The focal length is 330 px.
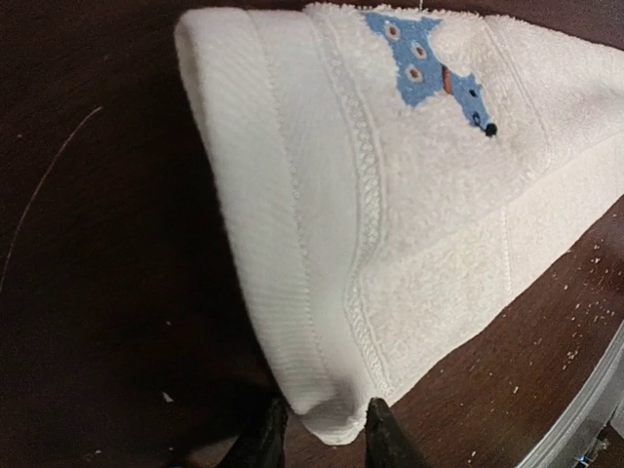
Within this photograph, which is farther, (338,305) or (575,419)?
(575,419)

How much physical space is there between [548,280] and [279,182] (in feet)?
0.548

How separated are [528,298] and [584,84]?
0.380 feet

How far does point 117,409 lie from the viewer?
0.073m

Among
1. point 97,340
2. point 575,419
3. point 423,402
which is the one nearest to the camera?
point 97,340

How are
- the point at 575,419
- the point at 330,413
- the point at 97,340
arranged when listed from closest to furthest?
the point at 97,340 → the point at 330,413 → the point at 575,419

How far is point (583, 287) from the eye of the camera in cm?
18.6

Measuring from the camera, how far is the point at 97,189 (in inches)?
2.45

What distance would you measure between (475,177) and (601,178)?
6.05 inches

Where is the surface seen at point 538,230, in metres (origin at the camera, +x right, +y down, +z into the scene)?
(0.099, -0.006, 0.126)

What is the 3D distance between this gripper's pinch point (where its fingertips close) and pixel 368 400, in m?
0.015

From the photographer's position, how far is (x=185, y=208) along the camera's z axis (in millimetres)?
72

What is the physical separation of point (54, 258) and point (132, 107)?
0.040 m

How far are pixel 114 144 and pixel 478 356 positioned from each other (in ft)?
0.527

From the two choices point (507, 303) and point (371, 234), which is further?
point (507, 303)

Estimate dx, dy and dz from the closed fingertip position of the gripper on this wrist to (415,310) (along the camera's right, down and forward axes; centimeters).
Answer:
(2.9, -3.2, 0.7)

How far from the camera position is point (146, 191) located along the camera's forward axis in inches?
2.65

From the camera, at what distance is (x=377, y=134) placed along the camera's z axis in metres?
0.069

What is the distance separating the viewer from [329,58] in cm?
6.2

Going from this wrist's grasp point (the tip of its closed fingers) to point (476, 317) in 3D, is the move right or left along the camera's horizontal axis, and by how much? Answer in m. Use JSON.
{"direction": "right", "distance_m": 0.061}

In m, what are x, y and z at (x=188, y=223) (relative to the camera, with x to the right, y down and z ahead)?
(-0.031, -0.005, 0.073)

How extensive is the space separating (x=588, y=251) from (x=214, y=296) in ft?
0.777

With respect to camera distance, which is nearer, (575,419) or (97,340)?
(97,340)

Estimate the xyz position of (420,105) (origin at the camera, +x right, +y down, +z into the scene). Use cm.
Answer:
(2.6, -3.5, 7.6)

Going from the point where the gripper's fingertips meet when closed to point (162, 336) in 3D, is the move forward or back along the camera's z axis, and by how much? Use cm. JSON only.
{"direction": "back", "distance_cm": 1.7}

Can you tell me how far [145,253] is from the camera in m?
0.070

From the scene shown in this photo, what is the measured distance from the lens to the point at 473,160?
8.4 cm
